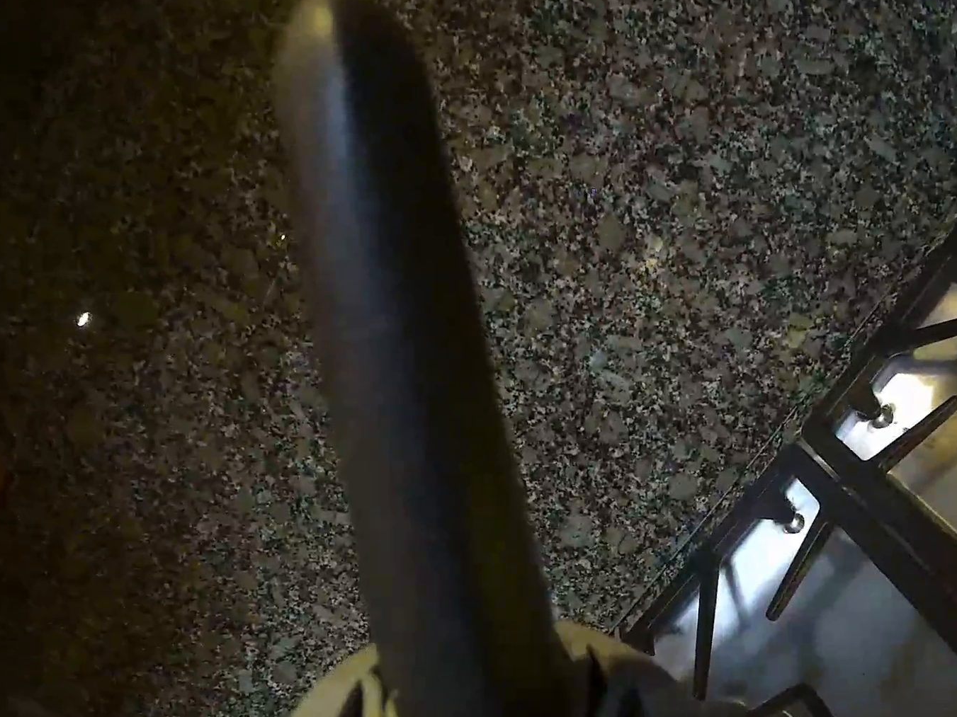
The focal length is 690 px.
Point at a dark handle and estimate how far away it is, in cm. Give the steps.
Location: (477, 669)
Opposite edges: (348, 494), (512, 453)
Size in pixels = √((512 - 348)² + (494 - 453)²) = 169 px
Real size ≈ 2.1 cm
Distance = focal length × real size / size in pixels = 690 × 2.1 / 169 = 8.6 cm
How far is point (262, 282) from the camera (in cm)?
43.9
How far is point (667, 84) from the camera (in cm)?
40.9
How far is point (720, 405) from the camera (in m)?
0.484
